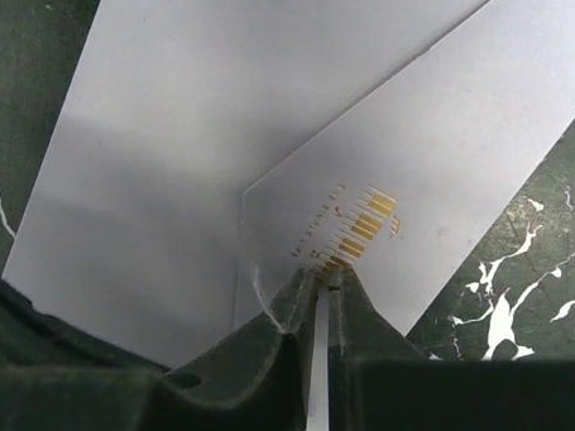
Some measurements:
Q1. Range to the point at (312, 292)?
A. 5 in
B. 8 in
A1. A

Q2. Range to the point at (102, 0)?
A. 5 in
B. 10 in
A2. A

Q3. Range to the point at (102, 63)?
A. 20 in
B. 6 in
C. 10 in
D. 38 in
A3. B

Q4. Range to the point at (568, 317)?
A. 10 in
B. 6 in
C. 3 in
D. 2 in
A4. B

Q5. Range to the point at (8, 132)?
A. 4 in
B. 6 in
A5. B

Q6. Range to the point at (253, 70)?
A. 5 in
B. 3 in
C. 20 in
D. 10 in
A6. A

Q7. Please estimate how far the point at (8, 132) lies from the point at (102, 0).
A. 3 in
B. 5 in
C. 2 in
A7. C

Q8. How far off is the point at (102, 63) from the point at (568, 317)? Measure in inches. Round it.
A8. 5 in.

